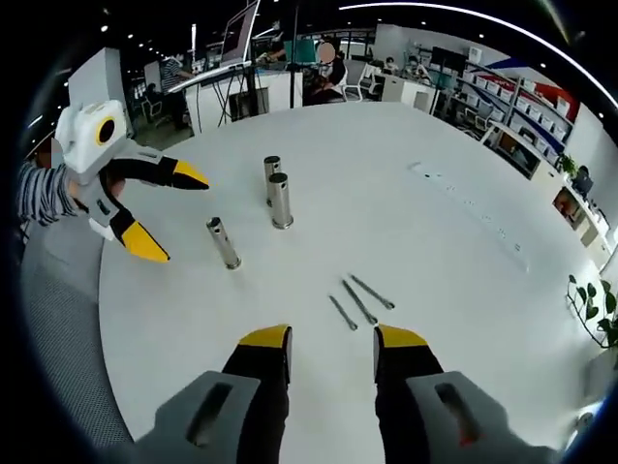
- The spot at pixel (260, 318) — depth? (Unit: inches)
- 6.7 in
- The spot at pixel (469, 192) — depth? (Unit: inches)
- 12.2 in
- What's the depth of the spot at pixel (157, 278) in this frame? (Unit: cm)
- 19.1 cm
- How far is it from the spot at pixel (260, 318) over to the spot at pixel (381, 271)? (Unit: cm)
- 12.9 cm
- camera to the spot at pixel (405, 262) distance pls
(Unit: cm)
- 20.9 cm
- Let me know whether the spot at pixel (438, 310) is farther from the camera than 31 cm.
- no
